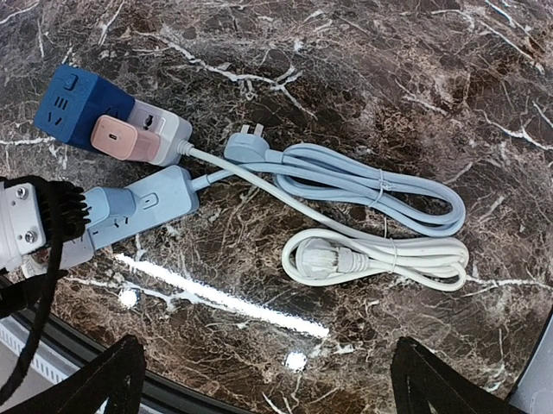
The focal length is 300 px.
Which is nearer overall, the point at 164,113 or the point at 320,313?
the point at 164,113

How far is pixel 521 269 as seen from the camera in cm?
23.9

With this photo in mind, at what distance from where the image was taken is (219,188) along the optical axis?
269mm

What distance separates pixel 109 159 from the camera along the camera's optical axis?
28.2 centimetres

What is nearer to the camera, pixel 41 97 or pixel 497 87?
pixel 497 87

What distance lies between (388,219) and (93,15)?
0.43m

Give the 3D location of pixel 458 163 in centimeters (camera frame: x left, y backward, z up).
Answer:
(-18.5, -24.5, 4.3)

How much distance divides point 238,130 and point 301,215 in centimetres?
9.6

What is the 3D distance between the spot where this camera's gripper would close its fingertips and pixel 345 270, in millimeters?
134

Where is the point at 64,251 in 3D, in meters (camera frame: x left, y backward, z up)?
(0.177, -0.214, -0.038)

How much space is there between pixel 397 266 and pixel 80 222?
237 mm

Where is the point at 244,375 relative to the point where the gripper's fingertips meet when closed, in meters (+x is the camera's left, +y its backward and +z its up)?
(0.025, -0.179, -0.122)

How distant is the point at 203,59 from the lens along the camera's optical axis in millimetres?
268

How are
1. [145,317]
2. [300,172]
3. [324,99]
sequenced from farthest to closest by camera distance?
[145,317]
[324,99]
[300,172]

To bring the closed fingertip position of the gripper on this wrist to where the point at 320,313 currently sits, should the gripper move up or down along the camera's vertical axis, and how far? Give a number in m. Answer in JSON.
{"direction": "down", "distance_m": 0.047}

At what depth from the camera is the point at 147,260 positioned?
279mm

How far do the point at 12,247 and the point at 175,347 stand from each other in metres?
0.21

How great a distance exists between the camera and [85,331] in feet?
0.96

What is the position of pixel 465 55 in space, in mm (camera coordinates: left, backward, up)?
(-210, -239, 163)

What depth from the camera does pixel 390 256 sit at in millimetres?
230

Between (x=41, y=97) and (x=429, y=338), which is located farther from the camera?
(x=41, y=97)

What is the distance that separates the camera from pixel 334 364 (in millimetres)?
263

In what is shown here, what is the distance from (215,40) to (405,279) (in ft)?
0.99

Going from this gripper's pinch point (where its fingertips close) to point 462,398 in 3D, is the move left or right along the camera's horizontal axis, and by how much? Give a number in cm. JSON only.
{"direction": "right", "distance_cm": 4.8}

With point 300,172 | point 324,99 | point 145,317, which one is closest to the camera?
point 300,172

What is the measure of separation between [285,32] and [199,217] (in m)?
0.20

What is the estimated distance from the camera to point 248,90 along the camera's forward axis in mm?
264
